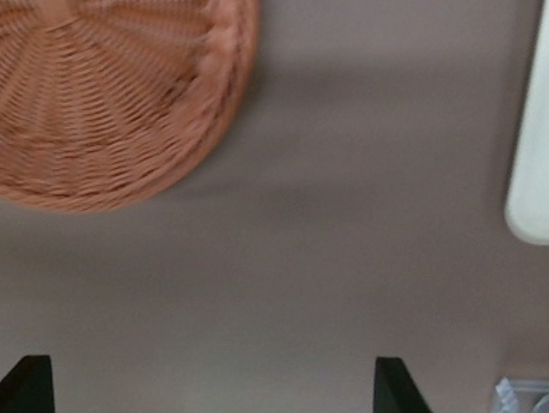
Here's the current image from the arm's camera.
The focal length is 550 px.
Q: i need the depth for pixel <64, 65>
A rough figure will do.
A: Pixel <64, 65> has a depth from the camera of 16 inches.
Q: Need to know the nearer one: pixel <251, 219> or the basket at <37, 17>.
A: Between pixel <251, 219> and the basket at <37, 17>, the one more in the foreground is the basket at <37, 17>.
